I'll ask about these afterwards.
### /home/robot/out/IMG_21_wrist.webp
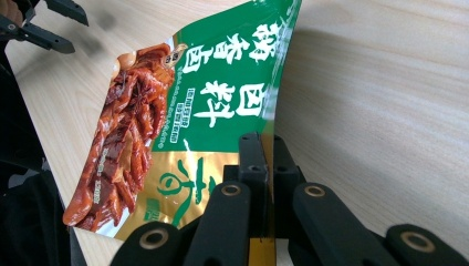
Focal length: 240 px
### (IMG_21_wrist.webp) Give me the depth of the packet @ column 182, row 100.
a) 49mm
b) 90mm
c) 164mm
c)

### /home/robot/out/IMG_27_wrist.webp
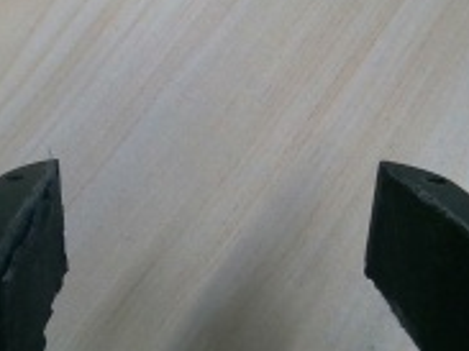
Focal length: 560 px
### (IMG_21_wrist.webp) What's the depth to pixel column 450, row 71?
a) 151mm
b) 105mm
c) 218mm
b)

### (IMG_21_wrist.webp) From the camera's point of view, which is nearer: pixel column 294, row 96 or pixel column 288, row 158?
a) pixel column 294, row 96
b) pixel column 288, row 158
b)

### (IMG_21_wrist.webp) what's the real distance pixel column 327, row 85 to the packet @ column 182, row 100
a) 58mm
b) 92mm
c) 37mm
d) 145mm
b)

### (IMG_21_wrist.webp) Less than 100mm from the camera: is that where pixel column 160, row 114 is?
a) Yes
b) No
b)

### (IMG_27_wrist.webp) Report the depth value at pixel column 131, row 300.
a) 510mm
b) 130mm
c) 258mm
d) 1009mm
b)

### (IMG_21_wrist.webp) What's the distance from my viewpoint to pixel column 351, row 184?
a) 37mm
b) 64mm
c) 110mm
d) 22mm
c)

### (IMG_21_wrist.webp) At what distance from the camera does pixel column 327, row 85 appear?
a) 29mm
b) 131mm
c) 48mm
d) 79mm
b)

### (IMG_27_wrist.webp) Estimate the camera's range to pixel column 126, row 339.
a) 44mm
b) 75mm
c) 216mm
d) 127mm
d)

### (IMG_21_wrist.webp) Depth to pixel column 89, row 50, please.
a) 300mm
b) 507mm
a)

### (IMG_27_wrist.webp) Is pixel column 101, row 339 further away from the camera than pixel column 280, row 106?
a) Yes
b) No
b)

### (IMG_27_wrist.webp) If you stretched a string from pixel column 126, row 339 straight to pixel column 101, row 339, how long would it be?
6mm

